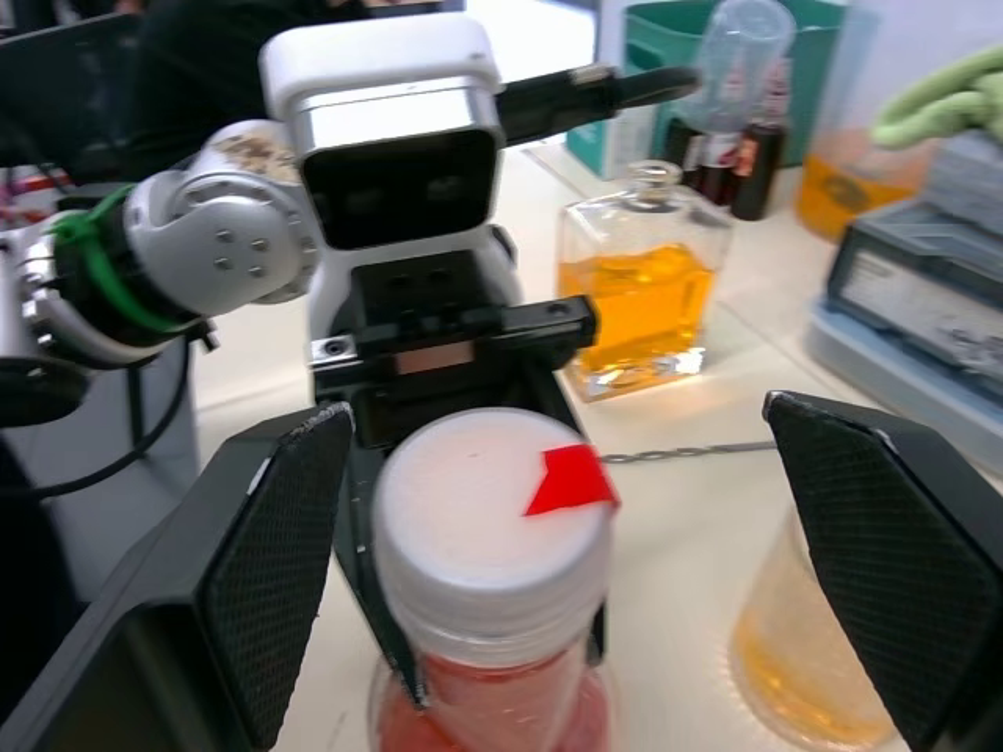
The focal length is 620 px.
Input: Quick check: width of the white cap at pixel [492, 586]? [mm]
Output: About 34 mm
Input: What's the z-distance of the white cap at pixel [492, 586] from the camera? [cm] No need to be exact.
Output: About 8 cm
